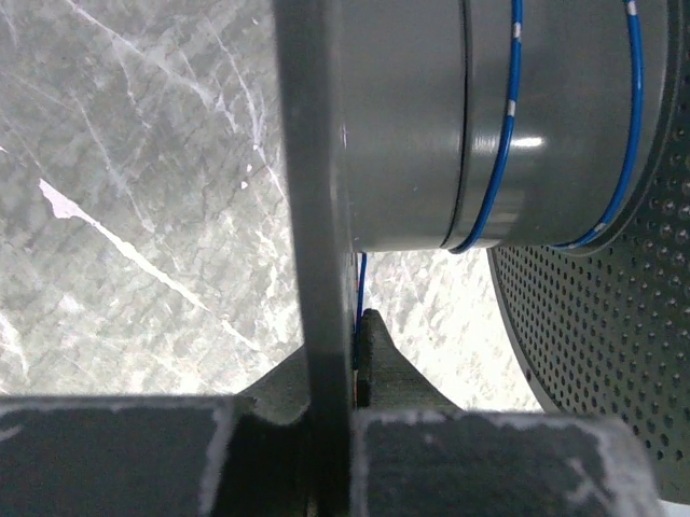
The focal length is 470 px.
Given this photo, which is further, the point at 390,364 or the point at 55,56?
the point at 55,56

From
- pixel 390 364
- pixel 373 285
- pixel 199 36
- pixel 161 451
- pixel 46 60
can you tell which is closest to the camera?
pixel 161 451

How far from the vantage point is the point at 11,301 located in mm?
228

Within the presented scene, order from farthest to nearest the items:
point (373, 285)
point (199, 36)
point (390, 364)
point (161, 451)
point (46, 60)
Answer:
point (373, 285) → point (199, 36) → point (46, 60) → point (390, 364) → point (161, 451)

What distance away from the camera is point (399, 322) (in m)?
0.34

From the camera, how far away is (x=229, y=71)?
0.27m

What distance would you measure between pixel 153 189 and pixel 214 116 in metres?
0.05

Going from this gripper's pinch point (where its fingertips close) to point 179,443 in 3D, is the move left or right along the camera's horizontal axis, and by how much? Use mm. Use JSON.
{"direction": "left", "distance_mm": 16}

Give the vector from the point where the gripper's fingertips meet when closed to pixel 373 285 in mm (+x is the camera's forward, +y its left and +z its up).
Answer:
(176, -16, -1)

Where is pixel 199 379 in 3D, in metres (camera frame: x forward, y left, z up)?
(0.270, 0.082, -0.069)

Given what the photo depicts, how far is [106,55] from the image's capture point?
0.801 feet

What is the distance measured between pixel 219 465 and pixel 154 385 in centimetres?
25.0

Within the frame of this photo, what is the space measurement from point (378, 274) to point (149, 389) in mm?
159

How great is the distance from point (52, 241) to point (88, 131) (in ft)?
0.19

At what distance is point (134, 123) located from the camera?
0.823ft

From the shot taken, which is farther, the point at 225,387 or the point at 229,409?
the point at 225,387

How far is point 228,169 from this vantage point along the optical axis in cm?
27.5

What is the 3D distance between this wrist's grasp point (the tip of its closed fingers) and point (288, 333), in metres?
0.15

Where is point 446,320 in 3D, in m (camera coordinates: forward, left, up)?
(0.359, -0.080, -0.048)

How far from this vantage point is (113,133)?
9.71 inches

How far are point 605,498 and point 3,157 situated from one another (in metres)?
0.27

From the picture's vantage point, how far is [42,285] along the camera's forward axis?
23.3 cm

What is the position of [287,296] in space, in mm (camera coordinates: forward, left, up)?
(294, 35, -24)

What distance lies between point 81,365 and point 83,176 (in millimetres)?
95

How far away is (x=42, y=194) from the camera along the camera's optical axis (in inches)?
9.16

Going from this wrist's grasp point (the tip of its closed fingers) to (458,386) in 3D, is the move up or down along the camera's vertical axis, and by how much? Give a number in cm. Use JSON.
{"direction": "down", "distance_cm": 8.4}

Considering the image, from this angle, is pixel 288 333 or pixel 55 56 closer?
pixel 55 56
